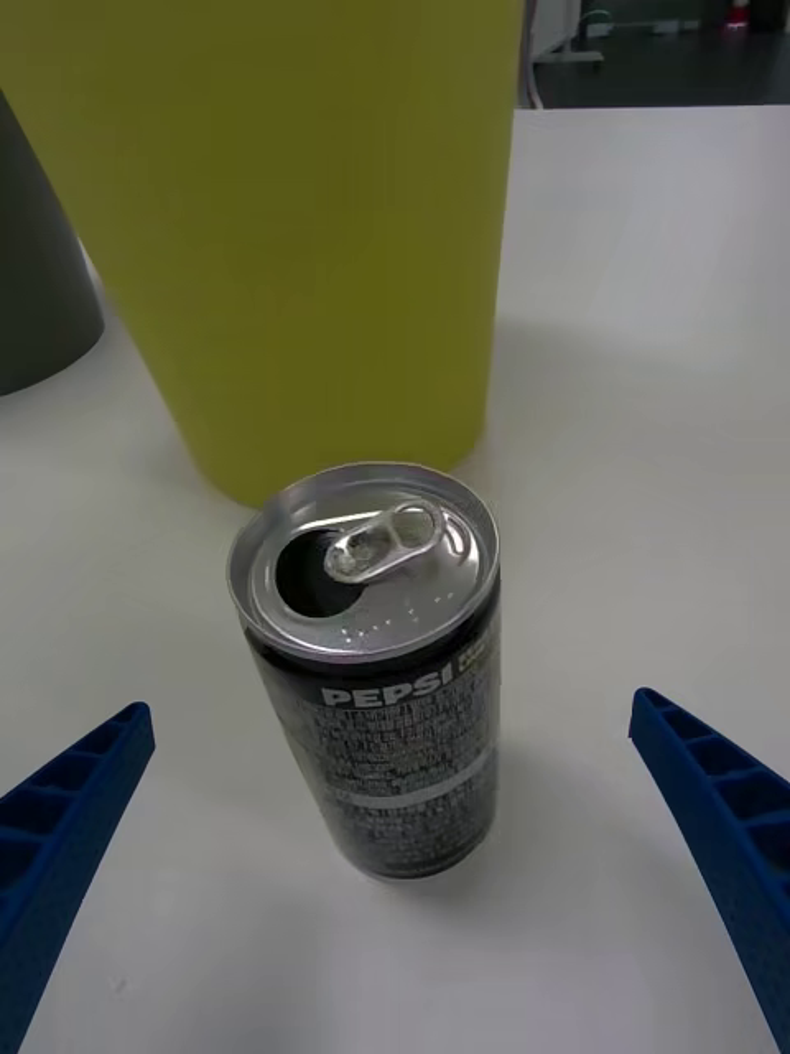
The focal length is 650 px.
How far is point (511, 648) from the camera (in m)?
0.230
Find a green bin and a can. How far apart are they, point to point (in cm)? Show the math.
Green bin: at (282, 198), depth ≈ 19.3 cm
Can: at (377, 659), depth ≈ 10.8 cm
Offset in the image plane ≈ 12.5 cm
Depth offset = 19.3 − 10.8 = 8.5 cm
Total distance = √(offset in the image plane² + depth offset²) = √(12.5² + 8.5²) = 15.1 cm
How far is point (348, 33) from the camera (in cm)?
16.7
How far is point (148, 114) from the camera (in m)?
0.176
